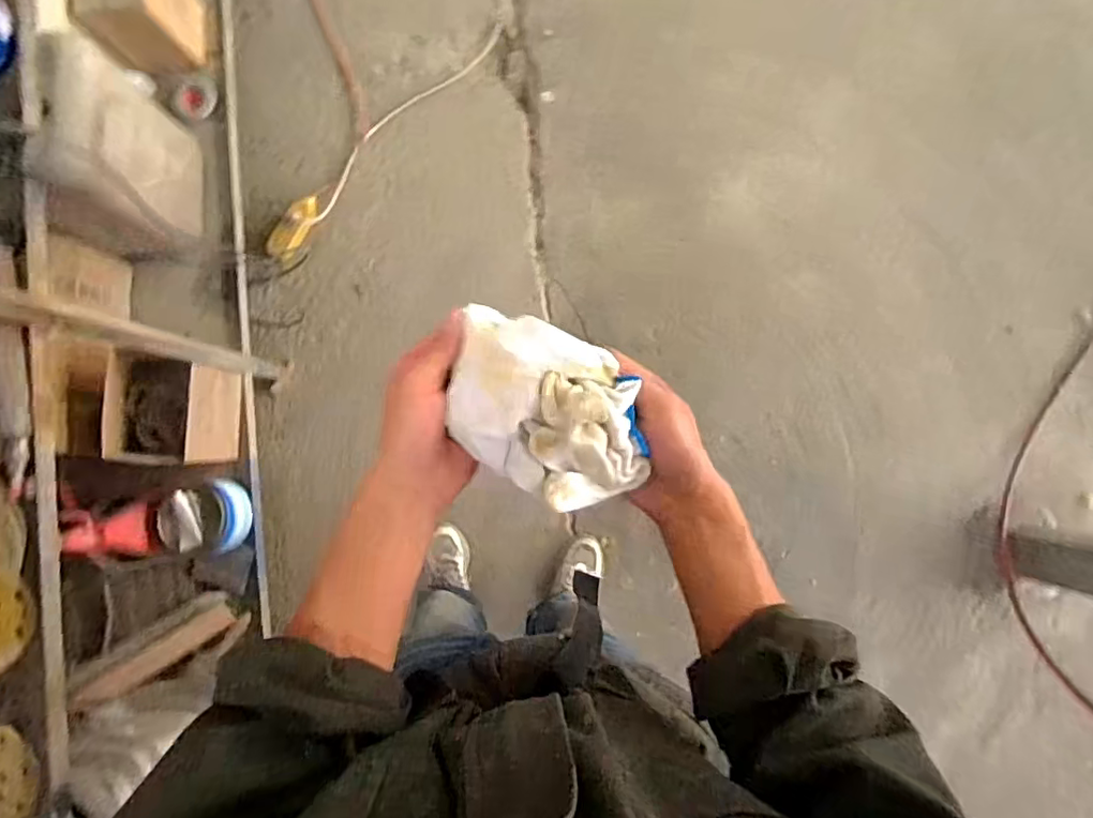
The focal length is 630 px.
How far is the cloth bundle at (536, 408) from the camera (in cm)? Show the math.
Edge pixels: (551, 324), (551, 509)
Physical span ~ 11.4 cm
Span in pixels = 509 - 324 = 185 px
Depth = focal length * physical span / span in pixels = 630 * 11.4 / 185 = 38.8 cm
